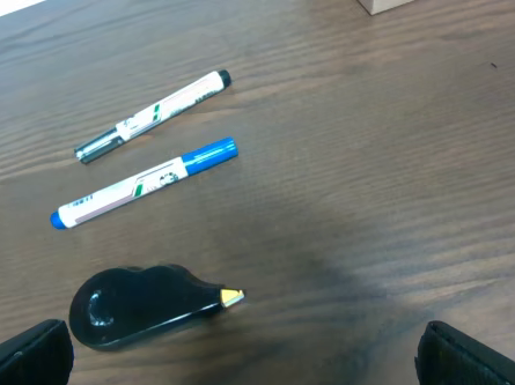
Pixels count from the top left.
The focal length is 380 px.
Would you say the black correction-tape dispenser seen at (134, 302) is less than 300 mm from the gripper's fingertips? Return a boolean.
True
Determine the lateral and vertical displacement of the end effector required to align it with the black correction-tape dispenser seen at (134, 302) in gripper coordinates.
57 mm to the left and 63 mm down
